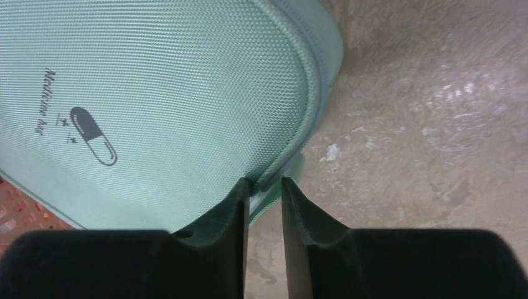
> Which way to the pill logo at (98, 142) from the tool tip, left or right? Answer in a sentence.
Horizontally, the pill logo at (98, 142) is offset from the gripper to the left.
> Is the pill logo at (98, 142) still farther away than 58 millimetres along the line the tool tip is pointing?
No.
